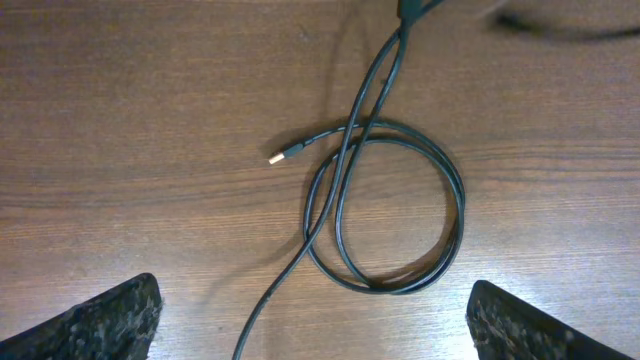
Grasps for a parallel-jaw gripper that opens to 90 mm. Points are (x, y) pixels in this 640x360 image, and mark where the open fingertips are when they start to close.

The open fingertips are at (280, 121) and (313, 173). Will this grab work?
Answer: Yes

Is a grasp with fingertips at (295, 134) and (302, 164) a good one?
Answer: Yes

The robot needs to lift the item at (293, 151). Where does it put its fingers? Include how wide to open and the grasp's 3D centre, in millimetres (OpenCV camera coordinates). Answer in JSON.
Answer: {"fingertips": [[283, 137], [300, 164]], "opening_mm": 27, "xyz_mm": [-24, -25, 276]}

